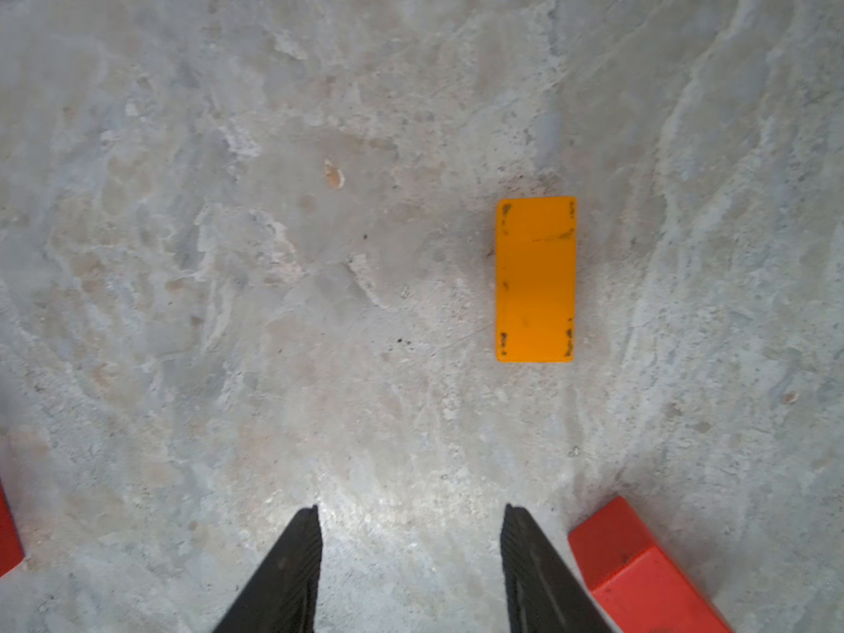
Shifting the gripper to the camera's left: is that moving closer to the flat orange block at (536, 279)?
No

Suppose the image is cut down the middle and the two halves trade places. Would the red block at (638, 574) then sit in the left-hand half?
Yes

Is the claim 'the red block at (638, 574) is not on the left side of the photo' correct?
Yes

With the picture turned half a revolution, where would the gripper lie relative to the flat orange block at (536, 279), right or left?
Right

